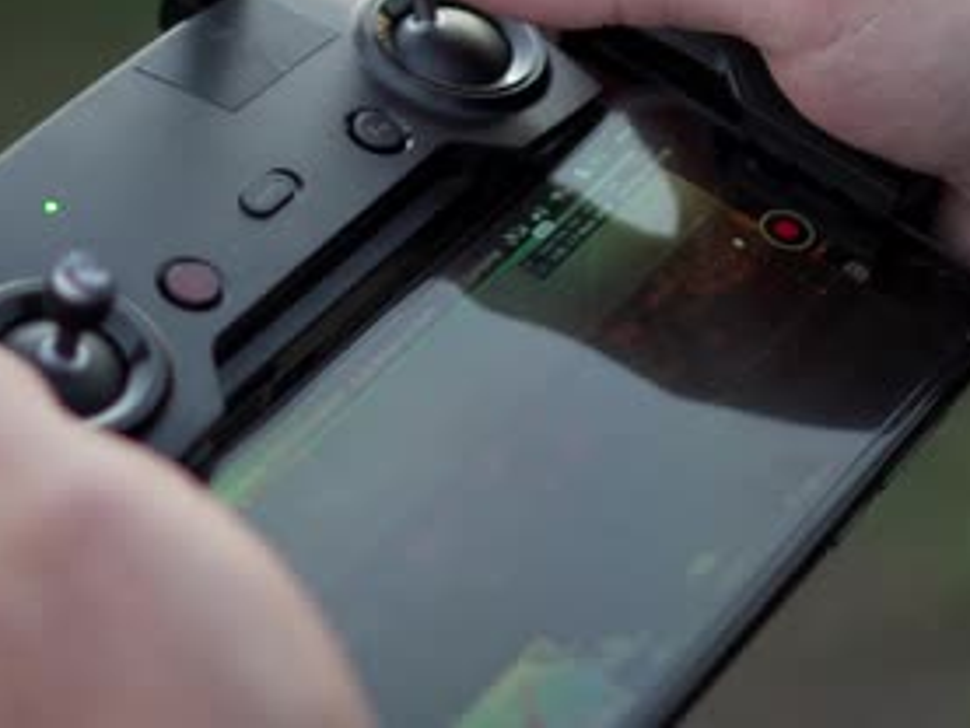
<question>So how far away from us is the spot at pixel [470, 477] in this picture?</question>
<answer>556 mm</answer>
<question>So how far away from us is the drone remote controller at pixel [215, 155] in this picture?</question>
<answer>569 mm</answer>
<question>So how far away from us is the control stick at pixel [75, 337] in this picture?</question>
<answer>531 mm</answer>
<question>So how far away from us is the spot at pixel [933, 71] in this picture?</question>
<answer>622 mm</answer>
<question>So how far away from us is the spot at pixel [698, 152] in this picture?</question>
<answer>617 mm</answer>
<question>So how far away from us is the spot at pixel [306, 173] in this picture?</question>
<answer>574 mm</answer>
